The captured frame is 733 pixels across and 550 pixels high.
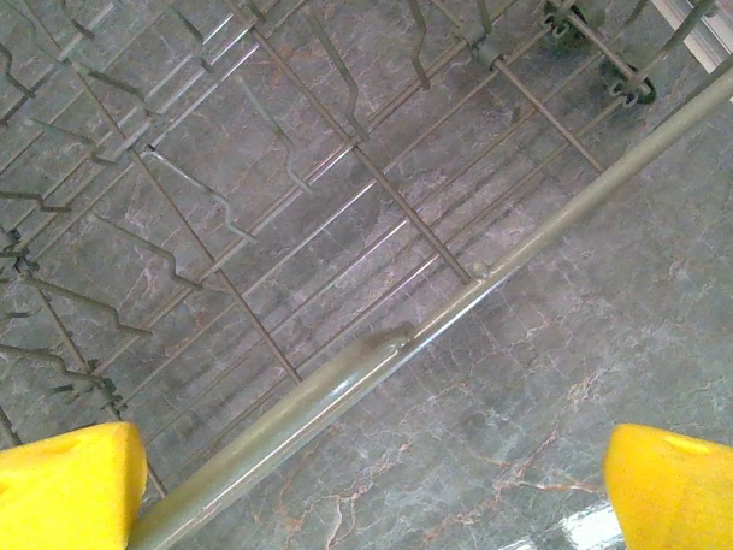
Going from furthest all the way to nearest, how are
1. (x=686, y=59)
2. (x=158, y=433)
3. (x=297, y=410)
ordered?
1. (x=158, y=433)
2. (x=686, y=59)
3. (x=297, y=410)

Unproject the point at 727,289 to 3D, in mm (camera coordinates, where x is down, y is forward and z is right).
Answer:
(8, 249, 195)

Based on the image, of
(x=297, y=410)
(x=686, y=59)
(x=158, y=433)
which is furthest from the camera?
(x=158, y=433)

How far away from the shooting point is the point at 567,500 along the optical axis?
0.258 metres

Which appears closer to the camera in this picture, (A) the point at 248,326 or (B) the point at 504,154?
(B) the point at 504,154

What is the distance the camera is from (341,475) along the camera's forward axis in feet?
0.946

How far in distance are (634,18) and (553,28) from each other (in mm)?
48

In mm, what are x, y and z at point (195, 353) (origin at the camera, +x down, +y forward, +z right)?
(52, 317, -115)

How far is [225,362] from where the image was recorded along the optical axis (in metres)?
0.312

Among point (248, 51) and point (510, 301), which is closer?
point (510, 301)

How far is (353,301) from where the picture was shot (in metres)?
0.296

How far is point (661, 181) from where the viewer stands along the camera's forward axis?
0.854 ft

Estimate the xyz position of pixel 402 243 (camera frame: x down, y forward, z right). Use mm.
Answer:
(-19, 291, 22)

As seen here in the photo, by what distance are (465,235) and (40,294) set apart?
0.304 meters

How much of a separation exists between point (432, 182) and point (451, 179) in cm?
1.2

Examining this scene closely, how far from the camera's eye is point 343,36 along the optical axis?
0.312m

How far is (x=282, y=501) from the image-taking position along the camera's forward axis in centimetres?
29.6

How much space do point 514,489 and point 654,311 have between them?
0.127m

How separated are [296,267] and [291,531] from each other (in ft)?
0.540

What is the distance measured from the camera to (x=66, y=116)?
0.359 metres

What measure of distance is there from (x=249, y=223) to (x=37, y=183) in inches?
7.17

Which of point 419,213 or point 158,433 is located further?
point 158,433

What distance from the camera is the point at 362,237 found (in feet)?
0.976
